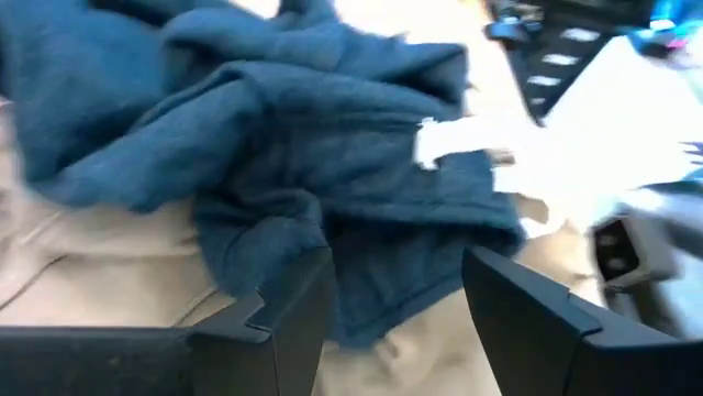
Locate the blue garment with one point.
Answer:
[320, 177]

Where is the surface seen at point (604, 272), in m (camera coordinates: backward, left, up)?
(-0.252, -0.179, -0.050)

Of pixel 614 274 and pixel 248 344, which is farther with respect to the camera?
pixel 614 274

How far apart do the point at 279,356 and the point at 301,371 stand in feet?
0.055

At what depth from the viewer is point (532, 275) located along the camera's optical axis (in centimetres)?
7.9

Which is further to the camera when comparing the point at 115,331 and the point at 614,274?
the point at 614,274

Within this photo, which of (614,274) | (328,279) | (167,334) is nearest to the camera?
(167,334)

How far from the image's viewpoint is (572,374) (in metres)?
0.057

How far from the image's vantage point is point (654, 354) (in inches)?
1.64

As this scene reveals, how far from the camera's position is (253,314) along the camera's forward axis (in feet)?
0.208

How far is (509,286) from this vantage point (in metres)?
0.076

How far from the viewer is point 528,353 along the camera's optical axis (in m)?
0.070

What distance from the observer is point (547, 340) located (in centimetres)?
6.4

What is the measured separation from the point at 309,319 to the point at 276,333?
0.80 inches

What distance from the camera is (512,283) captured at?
7.6 cm

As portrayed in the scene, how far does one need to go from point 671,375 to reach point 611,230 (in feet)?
0.886

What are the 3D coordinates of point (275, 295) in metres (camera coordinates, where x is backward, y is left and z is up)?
(-0.071, 0.016, -0.019)
